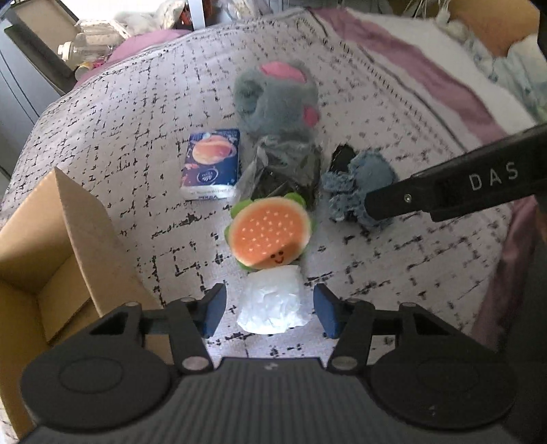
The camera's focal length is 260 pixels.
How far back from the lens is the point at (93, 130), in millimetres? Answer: Approximately 330 millimetres.
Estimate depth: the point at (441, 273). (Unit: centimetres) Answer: Approximately 17.4 centimetres.
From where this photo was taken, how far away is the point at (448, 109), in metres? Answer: Approximately 0.271 metres.
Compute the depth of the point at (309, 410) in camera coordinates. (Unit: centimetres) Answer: Approximately 4.4 centimetres.
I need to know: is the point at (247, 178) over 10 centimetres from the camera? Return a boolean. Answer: True
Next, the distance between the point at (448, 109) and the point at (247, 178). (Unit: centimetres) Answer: Approximately 31.1 centimetres.
